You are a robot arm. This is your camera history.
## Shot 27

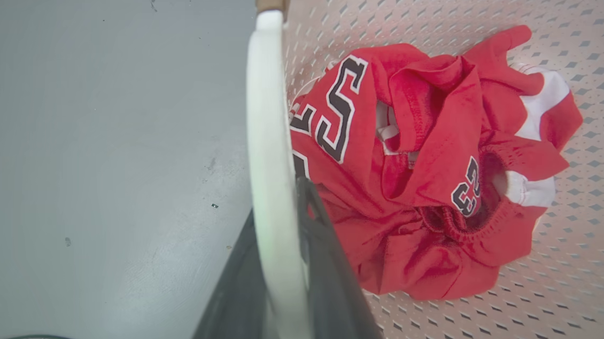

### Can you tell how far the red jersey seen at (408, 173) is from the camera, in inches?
7.3 in

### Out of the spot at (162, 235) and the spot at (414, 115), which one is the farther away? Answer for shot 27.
The spot at (162, 235)

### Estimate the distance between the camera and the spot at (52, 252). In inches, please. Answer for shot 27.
8.5 in

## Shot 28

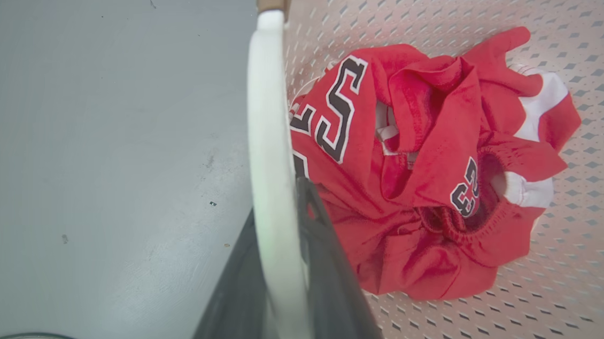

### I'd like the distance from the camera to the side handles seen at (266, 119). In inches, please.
2.9 in

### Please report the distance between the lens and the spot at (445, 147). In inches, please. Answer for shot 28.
7.2 in

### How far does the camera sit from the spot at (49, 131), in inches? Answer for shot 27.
8.8 in

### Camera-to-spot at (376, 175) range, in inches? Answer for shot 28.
7.3 in

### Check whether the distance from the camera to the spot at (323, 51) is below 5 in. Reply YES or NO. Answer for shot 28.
NO

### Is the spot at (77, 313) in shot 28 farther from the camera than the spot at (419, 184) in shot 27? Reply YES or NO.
YES

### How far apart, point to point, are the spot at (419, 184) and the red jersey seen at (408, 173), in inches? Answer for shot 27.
0.4 in

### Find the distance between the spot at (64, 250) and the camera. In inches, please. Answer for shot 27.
8.6 in

